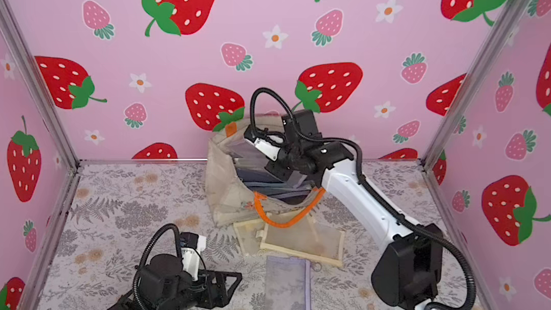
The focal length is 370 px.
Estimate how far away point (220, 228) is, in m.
1.08
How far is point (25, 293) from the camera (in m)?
0.99
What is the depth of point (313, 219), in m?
1.09
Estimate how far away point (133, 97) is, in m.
1.09
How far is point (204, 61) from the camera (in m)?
1.01
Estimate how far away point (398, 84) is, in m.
1.06
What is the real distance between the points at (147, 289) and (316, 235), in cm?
58.1
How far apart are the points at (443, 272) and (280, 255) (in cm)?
43.2
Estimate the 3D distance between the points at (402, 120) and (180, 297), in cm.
89.7
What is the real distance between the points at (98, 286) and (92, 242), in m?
0.14
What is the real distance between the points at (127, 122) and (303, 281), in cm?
70.8
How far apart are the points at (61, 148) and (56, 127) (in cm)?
8.6
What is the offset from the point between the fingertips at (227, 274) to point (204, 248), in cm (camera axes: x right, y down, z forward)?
-4.5, -6.3, -5.7
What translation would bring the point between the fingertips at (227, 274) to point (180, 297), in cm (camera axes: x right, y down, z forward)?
-8.4, 1.8, -12.2
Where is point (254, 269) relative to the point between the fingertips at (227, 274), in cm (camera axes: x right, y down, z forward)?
7.0, 2.5, 18.9
